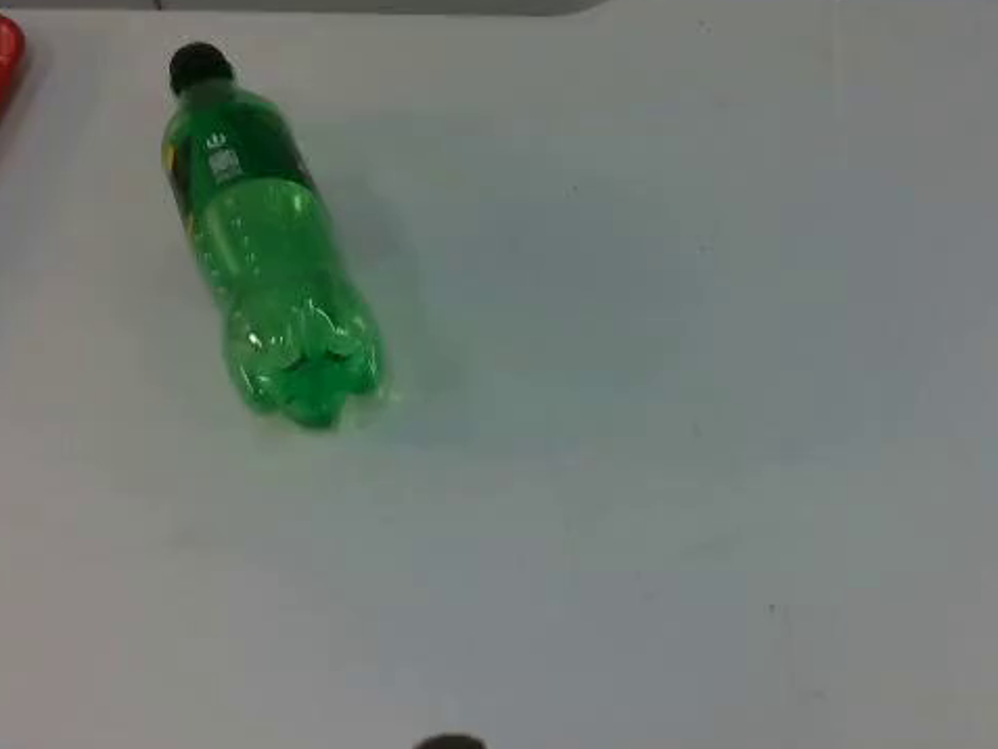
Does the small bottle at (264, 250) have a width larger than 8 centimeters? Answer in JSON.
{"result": false}
